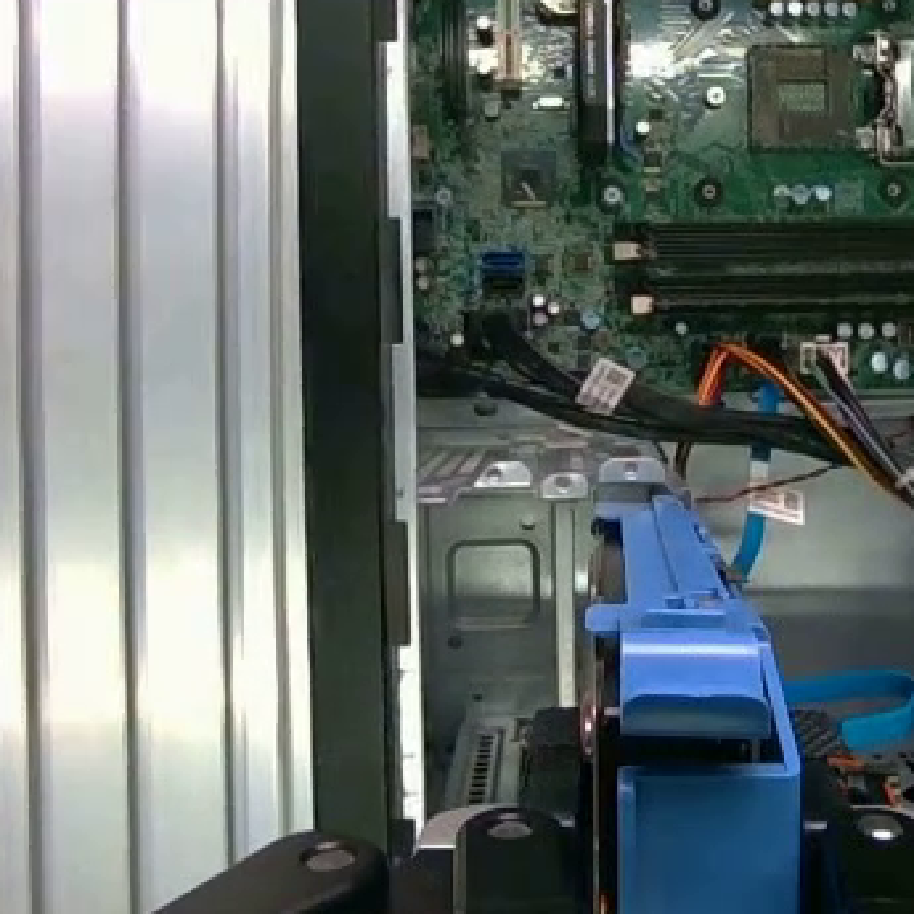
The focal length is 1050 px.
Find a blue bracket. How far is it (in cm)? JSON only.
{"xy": [706, 825], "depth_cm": 12.0}
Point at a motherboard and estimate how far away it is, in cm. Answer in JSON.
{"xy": [716, 96], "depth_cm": 42.3}
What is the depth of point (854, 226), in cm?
42.2
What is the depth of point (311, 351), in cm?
25.9
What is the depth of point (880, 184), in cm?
42.7
